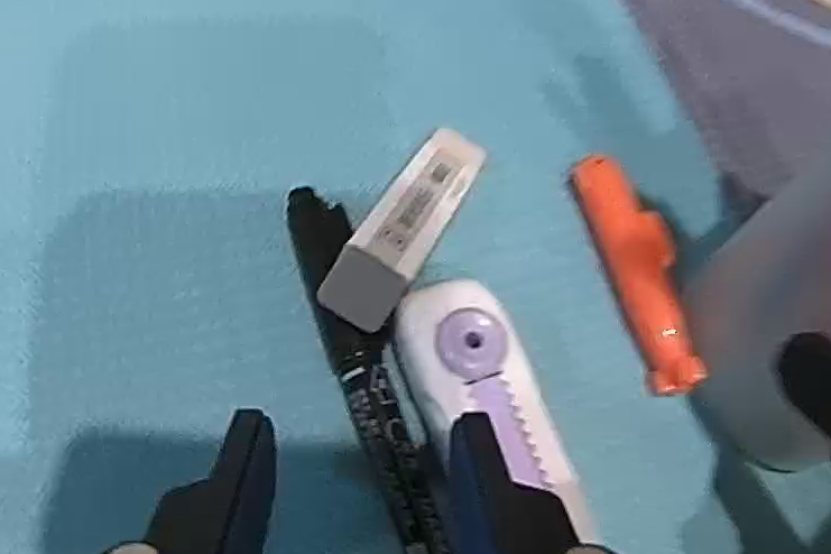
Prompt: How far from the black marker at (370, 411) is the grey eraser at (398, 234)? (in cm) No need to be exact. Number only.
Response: 4

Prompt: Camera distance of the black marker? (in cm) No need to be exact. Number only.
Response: 14

